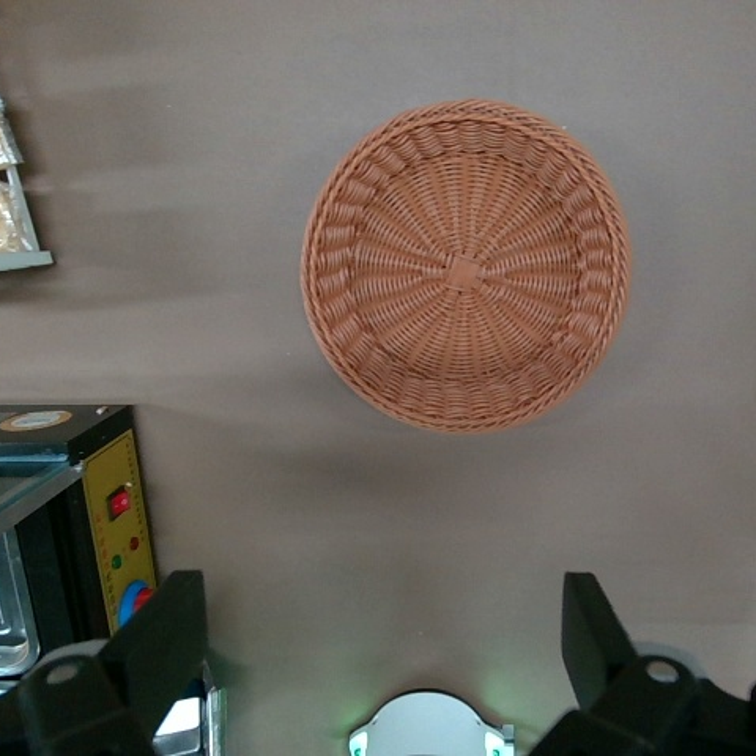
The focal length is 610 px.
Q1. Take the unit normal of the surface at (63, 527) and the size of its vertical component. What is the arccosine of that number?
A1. About 55°.

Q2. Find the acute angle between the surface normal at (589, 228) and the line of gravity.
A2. About 57°.

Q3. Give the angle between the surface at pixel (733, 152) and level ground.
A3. About 0°.

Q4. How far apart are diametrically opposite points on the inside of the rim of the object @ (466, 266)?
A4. About 27.3cm.

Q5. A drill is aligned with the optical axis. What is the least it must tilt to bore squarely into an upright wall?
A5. About 74°.

